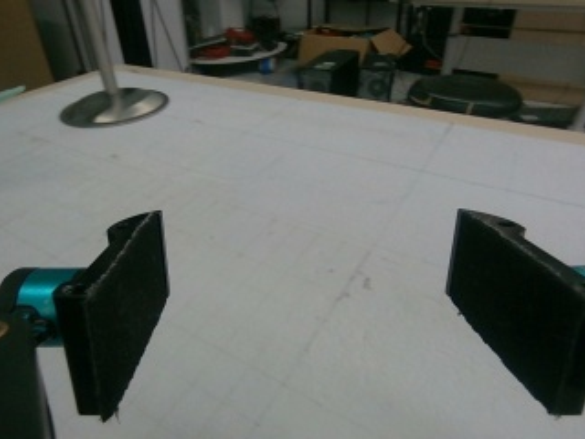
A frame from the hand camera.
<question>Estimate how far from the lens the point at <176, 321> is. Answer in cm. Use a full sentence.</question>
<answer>The camera sees the point at <176, 321> at a depth of 23.3 cm.</answer>
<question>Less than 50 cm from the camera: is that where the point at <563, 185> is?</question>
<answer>Yep.</answer>
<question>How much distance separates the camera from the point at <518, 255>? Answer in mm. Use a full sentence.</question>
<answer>From the viewpoint of this photo, the point at <518, 255> is 81 mm away.</answer>
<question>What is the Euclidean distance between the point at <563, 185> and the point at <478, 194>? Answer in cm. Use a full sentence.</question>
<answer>Going straight from the point at <563, 185> to the point at <478, 194> covers 7.7 cm.</answer>
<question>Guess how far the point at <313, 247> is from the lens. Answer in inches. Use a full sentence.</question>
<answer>Relative to the camera, the point at <313, 247> sits at a depth of 11.3 in.</answer>
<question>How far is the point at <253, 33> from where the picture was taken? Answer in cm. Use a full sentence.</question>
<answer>In this image, the depth of the point at <253, 33> is roughly 307.5 cm.</answer>
